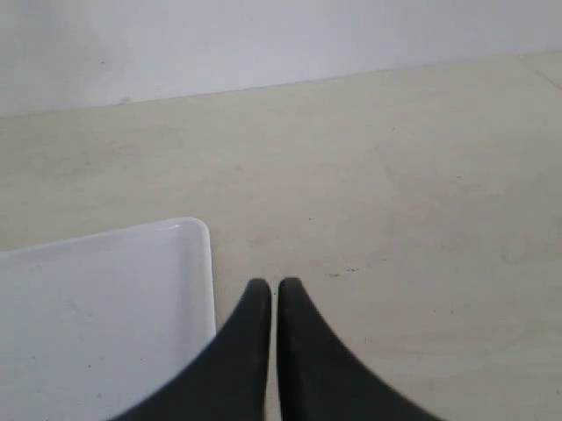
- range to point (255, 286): 11.4 centimeters.
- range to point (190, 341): 31.1 centimeters.
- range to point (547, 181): 40.3 centimeters.
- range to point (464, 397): 25.7 centimeters.
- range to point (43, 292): 36.6 centimeters.
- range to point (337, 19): 59.7 centimeters.
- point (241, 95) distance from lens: 64.8 centimeters.
